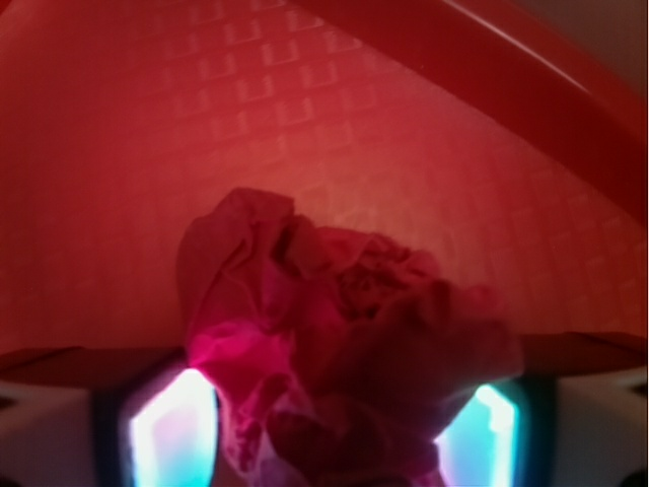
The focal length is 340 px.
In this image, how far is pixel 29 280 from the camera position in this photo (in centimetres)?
8.2

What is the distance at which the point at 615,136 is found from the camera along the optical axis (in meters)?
0.07

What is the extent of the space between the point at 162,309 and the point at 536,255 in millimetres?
96

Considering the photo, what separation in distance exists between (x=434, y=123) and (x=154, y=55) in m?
0.08

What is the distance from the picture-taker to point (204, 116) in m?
0.09

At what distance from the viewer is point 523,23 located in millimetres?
68

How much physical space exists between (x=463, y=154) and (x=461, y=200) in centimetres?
1.2

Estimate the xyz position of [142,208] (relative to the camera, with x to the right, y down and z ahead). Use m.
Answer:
(-0.042, -0.010, 0.083)

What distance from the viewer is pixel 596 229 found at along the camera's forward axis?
85 mm

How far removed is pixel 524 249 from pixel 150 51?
11.2cm

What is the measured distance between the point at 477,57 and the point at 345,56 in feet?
0.11

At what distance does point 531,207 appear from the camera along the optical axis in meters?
0.09

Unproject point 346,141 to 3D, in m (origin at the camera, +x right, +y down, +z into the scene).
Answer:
(0.010, -0.027, 0.085)

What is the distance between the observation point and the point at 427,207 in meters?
0.09

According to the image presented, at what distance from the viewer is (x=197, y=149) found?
3.33 inches

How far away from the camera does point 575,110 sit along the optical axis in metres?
0.07

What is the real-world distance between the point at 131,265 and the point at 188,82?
0.162ft

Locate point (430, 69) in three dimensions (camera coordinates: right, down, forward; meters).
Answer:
(0.032, -0.046, 0.084)
